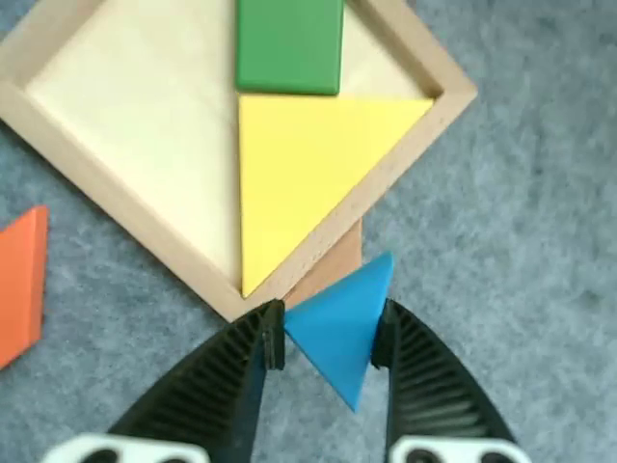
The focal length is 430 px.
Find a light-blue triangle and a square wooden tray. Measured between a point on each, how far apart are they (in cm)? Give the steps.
Light-blue triangle: at (333, 325), depth ~ 11.7 cm
Square wooden tray: at (117, 87), depth ~ 14.8 cm
Gap across the image ~ 10.3 cm
Depth gap = 14.8 - 11.7 = 3.1 cm
Distance = sqrt(gap across the image**2 + depth gap**2) = sqrt(10.3**2 + 3.1**2) = 10.8 cm
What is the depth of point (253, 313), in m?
0.11
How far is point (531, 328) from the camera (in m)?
0.18
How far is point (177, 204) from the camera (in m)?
0.16
